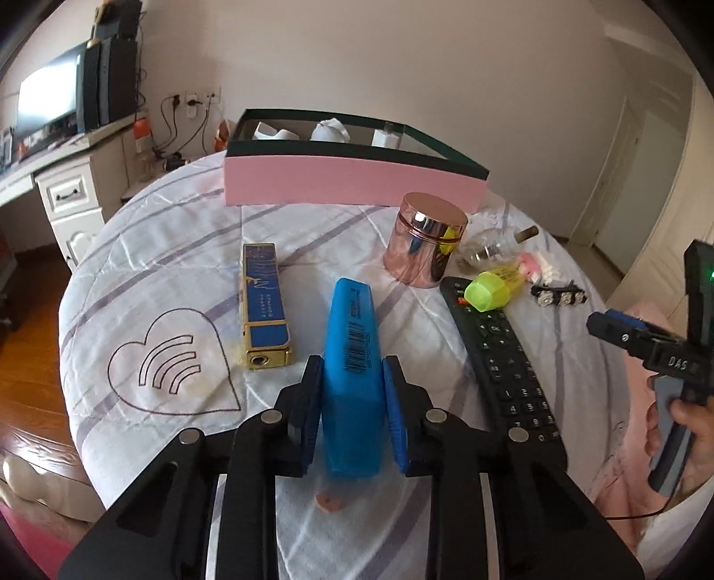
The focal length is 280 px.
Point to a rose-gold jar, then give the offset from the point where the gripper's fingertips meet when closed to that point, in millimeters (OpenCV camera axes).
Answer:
(424, 246), offset (46, -64, 33)

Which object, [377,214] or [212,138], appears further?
[212,138]

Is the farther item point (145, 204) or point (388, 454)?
point (145, 204)

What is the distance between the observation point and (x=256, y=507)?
43 mm

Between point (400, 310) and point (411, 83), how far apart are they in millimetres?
1461

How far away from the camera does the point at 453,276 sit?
0.18 metres

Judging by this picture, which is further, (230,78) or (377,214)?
(230,78)

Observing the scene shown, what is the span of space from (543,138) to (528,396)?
2.29 metres

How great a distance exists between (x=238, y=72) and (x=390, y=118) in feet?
2.61

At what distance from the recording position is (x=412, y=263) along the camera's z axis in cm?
17.3

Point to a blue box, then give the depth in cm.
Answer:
(353, 344), 11.7 cm

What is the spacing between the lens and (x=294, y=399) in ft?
0.28

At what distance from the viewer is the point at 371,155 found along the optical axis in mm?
226

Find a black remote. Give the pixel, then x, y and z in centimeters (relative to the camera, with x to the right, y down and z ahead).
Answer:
(500, 353), at (8.2, 3.3, 13.2)

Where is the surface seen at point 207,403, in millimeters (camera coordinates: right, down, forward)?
(-59, 46, 96)

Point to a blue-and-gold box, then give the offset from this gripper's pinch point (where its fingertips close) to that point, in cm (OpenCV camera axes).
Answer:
[263,304], offset (-4.1, -3.0, -0.3)

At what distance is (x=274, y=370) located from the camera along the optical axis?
0.12m

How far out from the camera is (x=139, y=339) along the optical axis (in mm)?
107

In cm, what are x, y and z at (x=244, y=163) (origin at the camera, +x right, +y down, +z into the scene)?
(-8.7, -10.7, 19.7)

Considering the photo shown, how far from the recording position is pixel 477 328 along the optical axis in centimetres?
14.3

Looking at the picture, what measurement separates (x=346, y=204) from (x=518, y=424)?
0.23m

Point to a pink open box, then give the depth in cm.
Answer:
[353, 188], 24.3 cm
